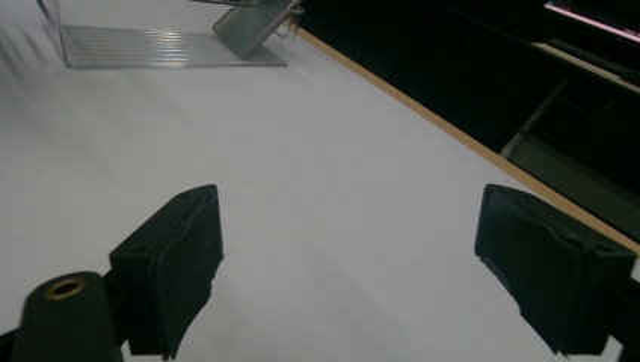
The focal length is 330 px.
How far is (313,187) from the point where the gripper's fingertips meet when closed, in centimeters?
15.6

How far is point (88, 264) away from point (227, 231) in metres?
0.073

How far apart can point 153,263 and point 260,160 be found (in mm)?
215

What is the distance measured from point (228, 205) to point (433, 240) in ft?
0.535

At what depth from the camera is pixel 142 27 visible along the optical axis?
386 millimetres

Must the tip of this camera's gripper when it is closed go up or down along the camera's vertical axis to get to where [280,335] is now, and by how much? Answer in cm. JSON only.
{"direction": "down", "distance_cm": 7.1}

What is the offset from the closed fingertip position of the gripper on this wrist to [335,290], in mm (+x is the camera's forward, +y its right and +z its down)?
(86, 1, 58)

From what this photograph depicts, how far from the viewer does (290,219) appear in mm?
232

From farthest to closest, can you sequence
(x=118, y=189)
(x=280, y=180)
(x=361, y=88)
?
(x=361, y=88), (x=280, y=180), (x=118, y=189)

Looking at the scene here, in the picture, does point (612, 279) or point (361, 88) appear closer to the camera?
point (612, 279)

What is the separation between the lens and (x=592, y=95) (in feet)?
4.565

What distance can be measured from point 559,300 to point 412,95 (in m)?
1.592

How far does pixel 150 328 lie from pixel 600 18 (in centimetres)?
174.4

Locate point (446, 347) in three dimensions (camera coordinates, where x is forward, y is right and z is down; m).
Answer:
(0.193, 0.076, 0.098)

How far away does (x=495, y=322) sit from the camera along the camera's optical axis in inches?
8.67

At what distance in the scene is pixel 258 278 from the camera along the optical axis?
0.620 ft

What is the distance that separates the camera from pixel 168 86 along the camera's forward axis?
31.5 cm

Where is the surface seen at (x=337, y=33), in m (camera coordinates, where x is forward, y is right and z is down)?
(1.581, 0.091, -0.718)

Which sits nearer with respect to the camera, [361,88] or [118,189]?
[118,189]

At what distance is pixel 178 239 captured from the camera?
0.228 ft

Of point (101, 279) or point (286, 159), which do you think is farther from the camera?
point (286, 159)

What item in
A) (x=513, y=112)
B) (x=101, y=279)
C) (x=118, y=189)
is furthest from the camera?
(x=513, y=112)

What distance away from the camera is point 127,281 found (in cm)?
6.1

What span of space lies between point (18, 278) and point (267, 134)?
0.200 metres

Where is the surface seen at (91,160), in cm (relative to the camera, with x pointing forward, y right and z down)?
(21.6, -15.1, -1.4)

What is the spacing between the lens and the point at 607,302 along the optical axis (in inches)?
2.54

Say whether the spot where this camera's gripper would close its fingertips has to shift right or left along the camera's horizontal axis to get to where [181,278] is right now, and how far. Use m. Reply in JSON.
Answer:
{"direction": "left", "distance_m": 0.039}
